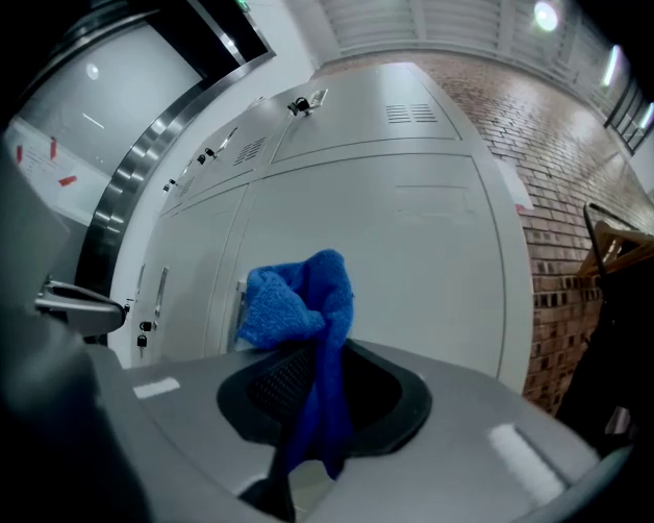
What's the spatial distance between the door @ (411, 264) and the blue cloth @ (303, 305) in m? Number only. 0.082
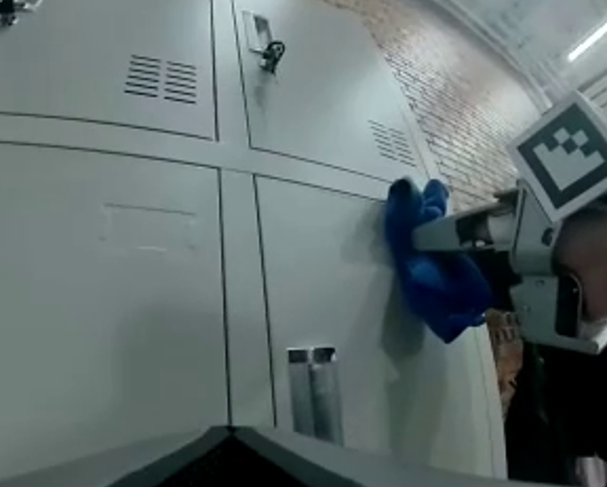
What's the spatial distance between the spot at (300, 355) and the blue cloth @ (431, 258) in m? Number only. 0.154
